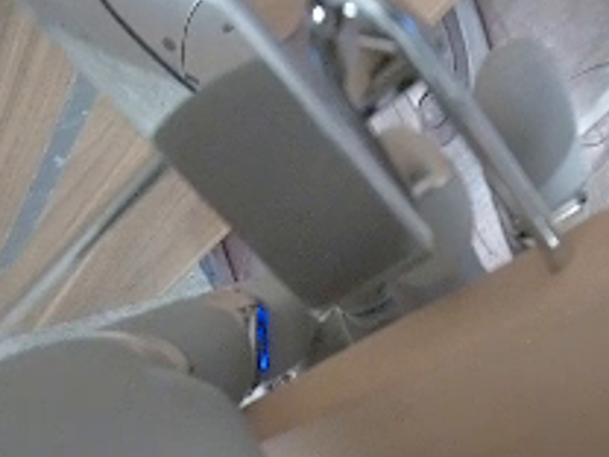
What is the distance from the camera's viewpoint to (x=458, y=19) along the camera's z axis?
537 mm

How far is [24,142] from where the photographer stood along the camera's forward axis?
43.9 cm

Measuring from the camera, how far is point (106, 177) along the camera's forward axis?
1.725 feet

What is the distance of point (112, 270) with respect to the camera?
0.719m

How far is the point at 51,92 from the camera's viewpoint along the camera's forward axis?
1.328 ft

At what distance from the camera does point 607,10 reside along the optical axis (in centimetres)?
44.4

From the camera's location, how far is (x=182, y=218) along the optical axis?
0.674 metres

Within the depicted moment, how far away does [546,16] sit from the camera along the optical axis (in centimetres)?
48.0
